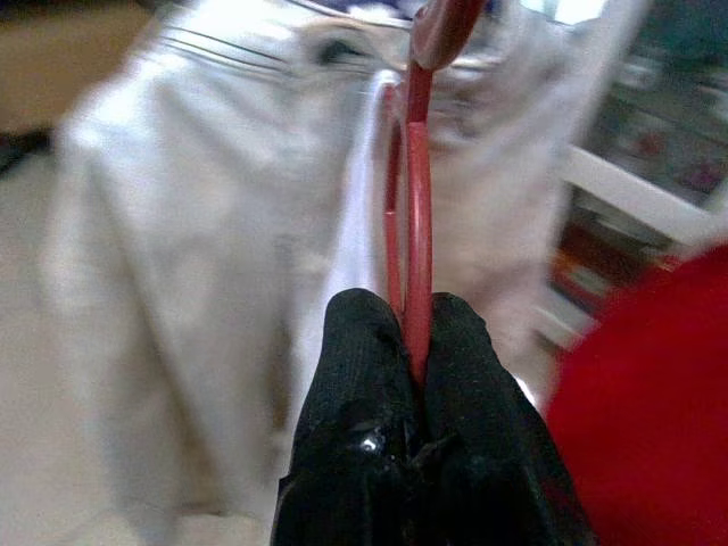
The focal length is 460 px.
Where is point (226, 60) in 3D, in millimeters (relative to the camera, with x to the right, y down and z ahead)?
(-67, -100, 217)

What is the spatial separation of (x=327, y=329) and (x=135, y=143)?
0.19 metres

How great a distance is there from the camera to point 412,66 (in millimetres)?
87

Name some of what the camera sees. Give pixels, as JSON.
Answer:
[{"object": "red hanger", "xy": [416, 170]}]

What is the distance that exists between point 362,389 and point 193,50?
20.8cm

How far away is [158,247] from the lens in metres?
0.24

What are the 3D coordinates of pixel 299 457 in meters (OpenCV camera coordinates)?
(-0.009, 0.025, 0.061)

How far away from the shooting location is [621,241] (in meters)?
0.86

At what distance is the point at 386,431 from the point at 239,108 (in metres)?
0.21

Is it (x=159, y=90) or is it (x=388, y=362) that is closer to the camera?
(x=388, y=362)

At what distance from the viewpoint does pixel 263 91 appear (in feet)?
0.75

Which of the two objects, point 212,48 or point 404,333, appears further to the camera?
point 212,48

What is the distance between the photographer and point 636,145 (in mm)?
816

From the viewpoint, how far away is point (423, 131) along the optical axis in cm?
9.4

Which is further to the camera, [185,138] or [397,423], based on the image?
[185,138]

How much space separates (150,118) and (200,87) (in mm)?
29

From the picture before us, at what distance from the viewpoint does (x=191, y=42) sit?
212 millimetres

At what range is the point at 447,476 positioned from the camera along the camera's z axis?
58 mm
